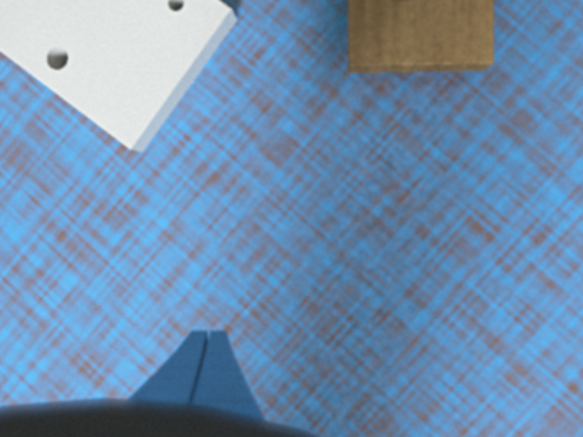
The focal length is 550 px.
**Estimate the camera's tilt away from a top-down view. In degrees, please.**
roughly 4°

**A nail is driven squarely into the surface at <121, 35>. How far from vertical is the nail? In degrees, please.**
roughly 0°

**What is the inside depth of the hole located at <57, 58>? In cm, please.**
roughly 1.2 cm

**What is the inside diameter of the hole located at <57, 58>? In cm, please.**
roughly 0.9 cm

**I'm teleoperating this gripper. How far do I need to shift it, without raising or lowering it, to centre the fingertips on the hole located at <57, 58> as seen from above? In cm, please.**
roughly 11.7 cm

